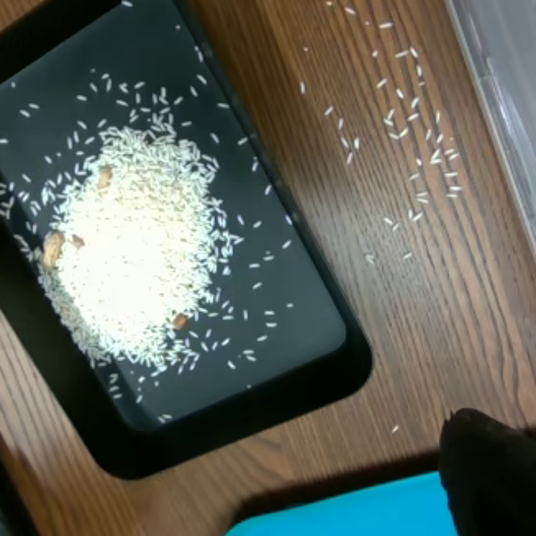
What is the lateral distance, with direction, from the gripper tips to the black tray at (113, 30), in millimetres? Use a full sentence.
The TCP must translate sideways to align with the black tray at (113, 30), by 45 mm to the left.
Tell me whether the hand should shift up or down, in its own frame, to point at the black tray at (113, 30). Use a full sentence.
In the gripper's own frame, the vertical direction toward the black tray at (113, 30) is up.
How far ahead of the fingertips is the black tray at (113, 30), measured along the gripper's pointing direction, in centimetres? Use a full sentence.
The black tray at (113, 30) lies ahead of the gripper tips, along the gripper axis, by 26.7 cm.
